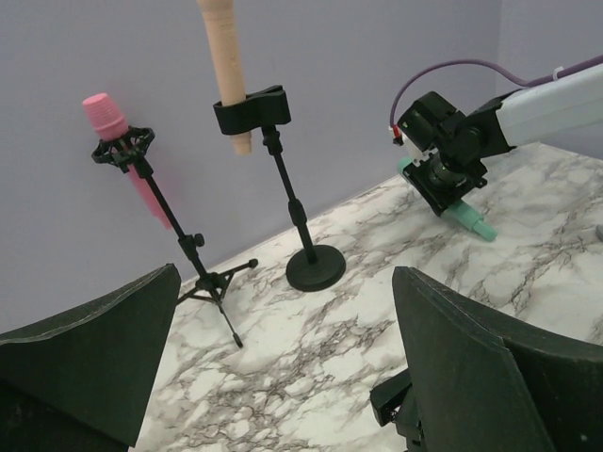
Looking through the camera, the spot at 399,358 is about 496 mm away.
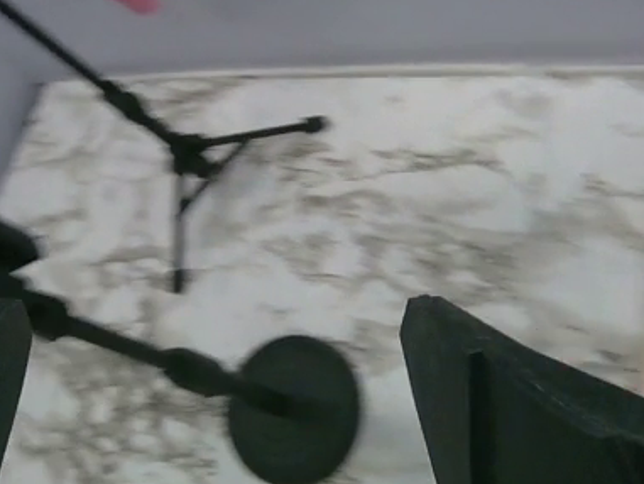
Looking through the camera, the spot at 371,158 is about 554 mm away.
